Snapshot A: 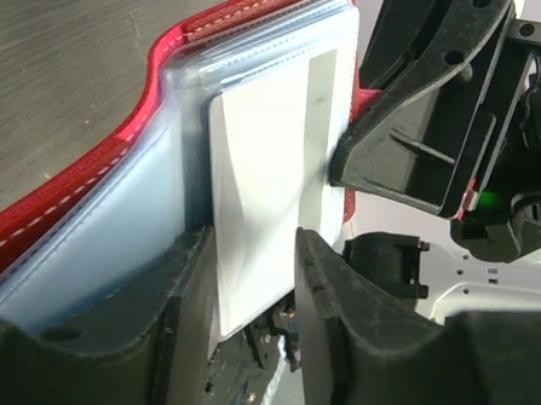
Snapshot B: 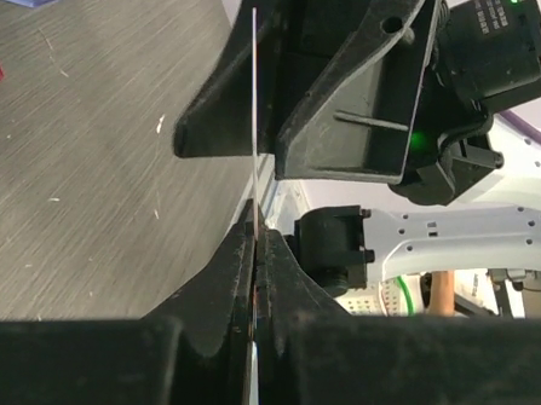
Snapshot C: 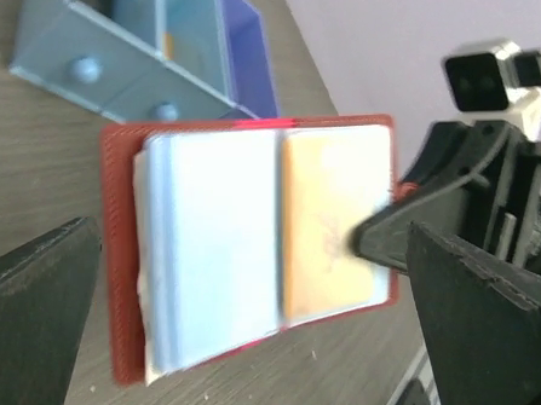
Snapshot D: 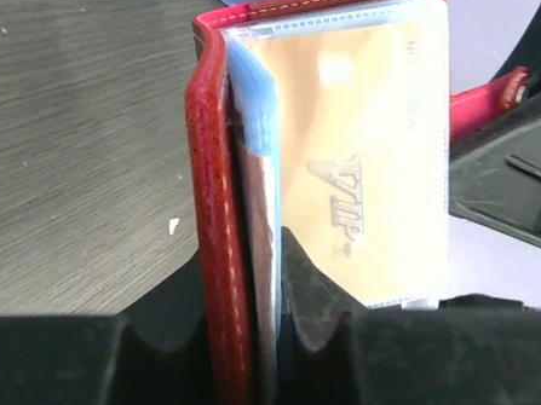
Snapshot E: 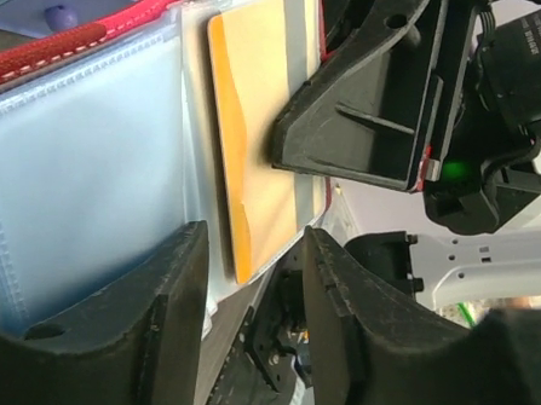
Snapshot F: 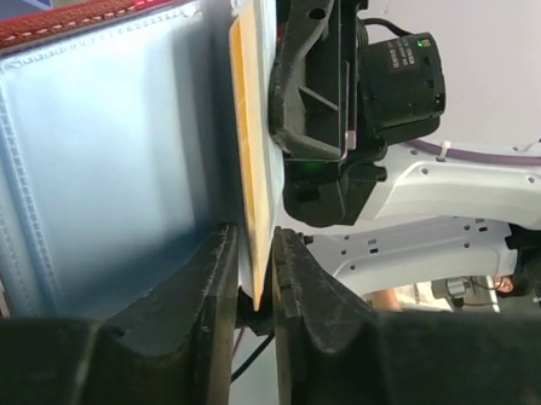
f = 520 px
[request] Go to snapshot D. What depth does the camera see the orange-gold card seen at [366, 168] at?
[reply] ~146mm
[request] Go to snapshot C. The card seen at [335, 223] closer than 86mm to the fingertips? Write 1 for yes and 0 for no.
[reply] 0
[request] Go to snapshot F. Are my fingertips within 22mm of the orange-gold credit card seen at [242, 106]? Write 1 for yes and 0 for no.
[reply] 0
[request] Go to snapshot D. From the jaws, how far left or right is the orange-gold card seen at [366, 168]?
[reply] right 32mm
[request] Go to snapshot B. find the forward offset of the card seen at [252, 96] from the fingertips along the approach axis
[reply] ~78mm
